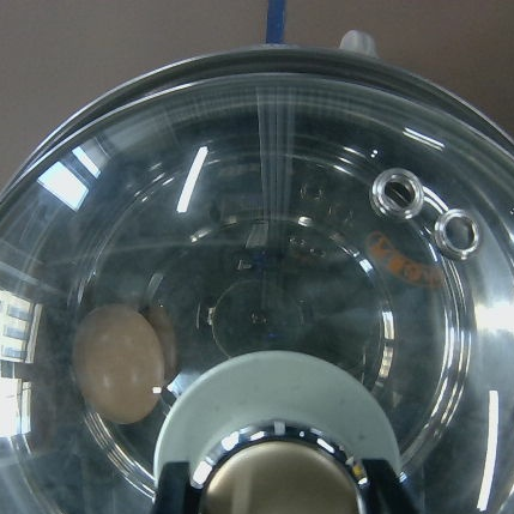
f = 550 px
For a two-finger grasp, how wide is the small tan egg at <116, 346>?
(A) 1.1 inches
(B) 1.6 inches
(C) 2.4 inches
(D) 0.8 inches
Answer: B
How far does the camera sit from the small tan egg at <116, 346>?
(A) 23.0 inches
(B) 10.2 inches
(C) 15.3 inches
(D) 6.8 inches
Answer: B
